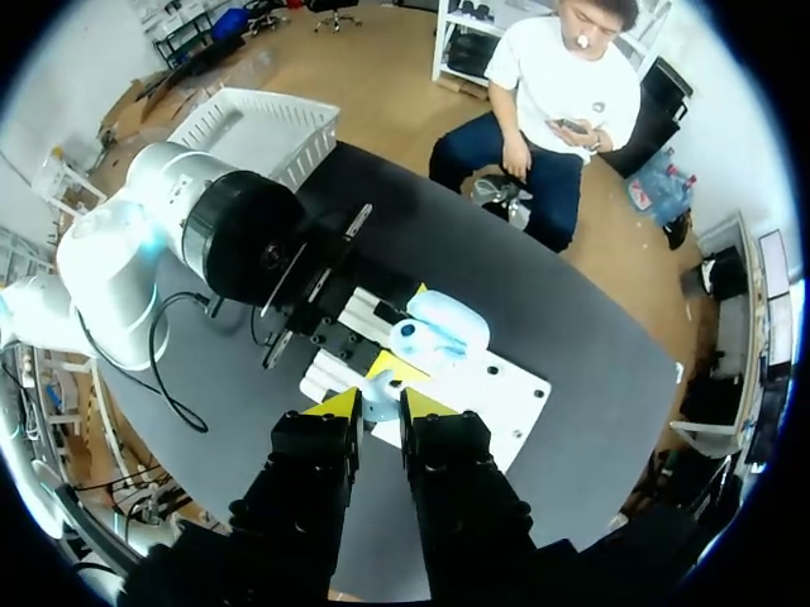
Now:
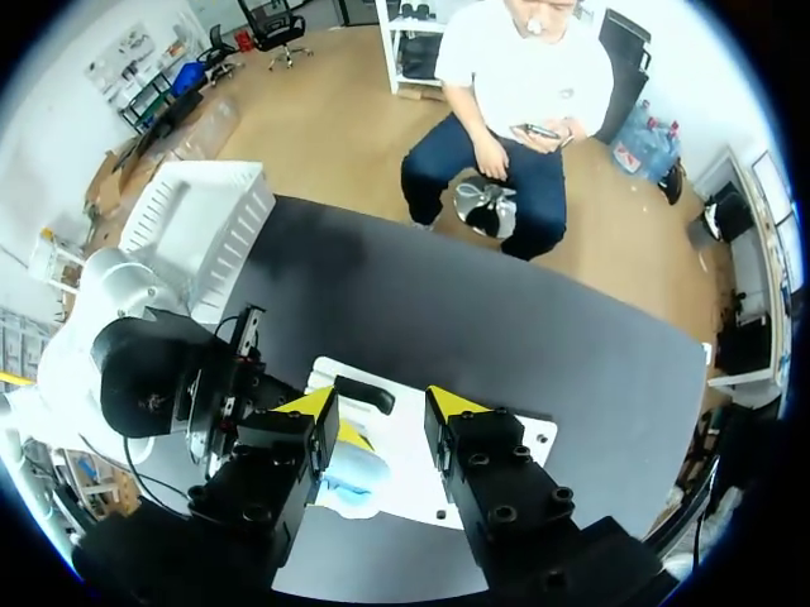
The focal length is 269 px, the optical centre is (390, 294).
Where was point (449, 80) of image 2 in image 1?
[496, 80]
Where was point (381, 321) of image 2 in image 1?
[421, 264]
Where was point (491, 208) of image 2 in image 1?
[504, 206]
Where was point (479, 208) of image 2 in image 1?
[493, 203]
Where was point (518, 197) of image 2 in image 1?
[534, 201]
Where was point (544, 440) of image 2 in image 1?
[541, 395]
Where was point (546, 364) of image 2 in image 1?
[548, 332]
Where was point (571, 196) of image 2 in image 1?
[580, 215]
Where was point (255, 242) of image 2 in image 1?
[309, 176]
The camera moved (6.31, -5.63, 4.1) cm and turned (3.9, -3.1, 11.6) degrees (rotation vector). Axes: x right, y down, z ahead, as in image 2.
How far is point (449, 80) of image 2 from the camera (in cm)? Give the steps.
Match in image 1: (496, 80)
Lens distortion: too large to triangulate
Estimated depth ≈ 61.9 cm
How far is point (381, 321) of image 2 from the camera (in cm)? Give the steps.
Match in image 1: (421, 264)
Lens distortion: small
Without the rotation = (421, 264) rotated by (-3.9, 3.1, -11.6) degrees = (431, 275)
Disparity in x = 431 − 381 = 50 px
Pixels from centre = 431 − 390 = 41 px
Depth = (focal length × move right − pixels from centre × move ahead) ÷ disparity = (269 × 6.31 − 41 × 4.1) ÷ 50 = (1697.39 − 168.1) ÷ 50 = 1529.29 ÷ 50 = 30.6 cm
